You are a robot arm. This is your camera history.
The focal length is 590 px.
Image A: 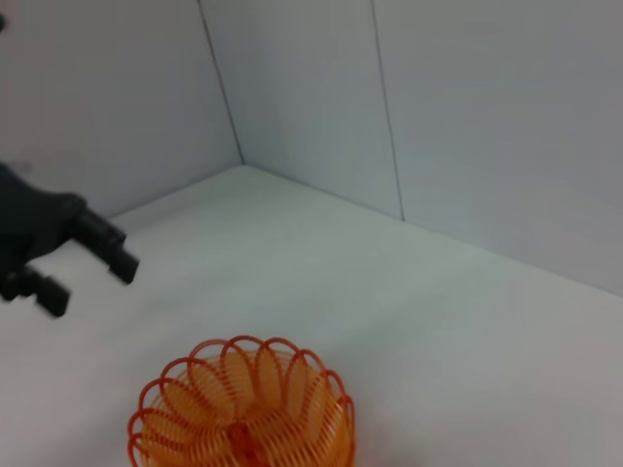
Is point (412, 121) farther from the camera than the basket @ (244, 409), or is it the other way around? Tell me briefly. The more distant is point (412, 121).
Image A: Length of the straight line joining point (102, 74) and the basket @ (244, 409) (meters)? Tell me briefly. Somewhere around 0.589 meters.
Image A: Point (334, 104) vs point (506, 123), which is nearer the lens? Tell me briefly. The closer one is point (506, 123).
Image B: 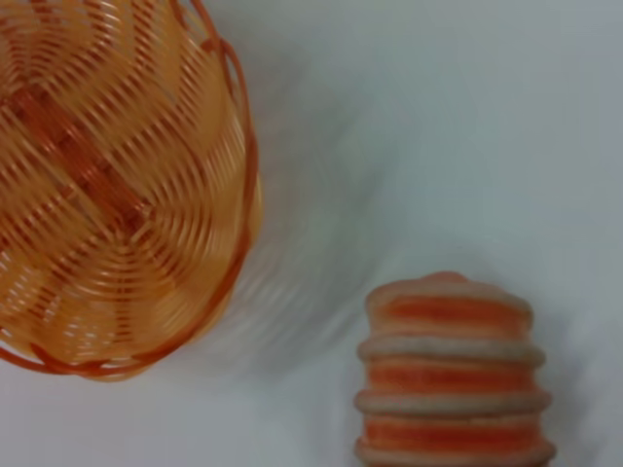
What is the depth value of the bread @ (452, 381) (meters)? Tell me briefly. The camera is 0.174 meters from the bread @ (452, 381).
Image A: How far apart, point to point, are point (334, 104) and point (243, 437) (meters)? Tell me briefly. It comes to 0.407 meters.
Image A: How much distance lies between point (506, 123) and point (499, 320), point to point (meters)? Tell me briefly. Close to 0.159 meters.
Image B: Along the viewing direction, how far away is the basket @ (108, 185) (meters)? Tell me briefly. Approximately 0.219 meters.
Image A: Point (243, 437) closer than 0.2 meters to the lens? Nope.
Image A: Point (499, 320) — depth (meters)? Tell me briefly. Around 0.469 meters.
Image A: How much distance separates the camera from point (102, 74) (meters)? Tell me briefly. Close to 0.823 meters.
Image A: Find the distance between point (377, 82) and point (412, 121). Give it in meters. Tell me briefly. It comes to 0.058 meters.
